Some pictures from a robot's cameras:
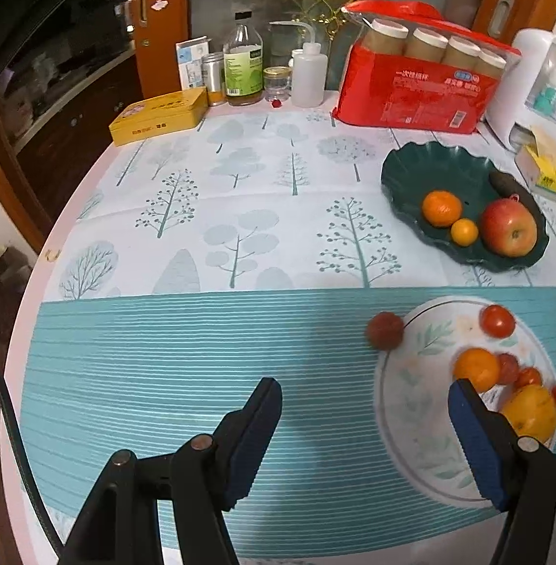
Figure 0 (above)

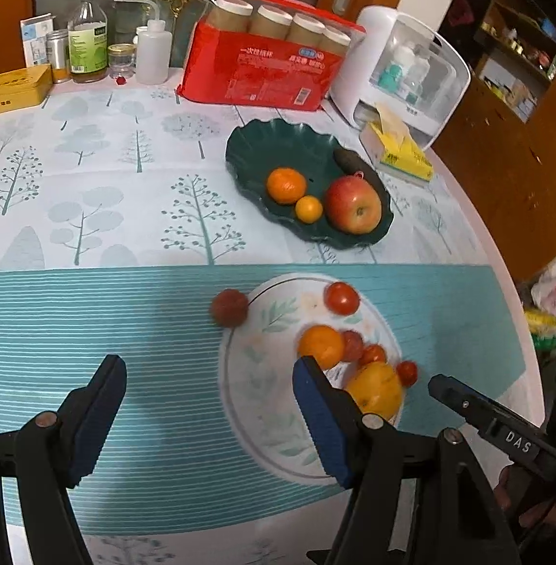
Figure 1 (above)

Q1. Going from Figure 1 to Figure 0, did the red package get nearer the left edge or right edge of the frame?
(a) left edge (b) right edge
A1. b

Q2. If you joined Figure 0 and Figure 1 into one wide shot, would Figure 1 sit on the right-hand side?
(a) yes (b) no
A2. a

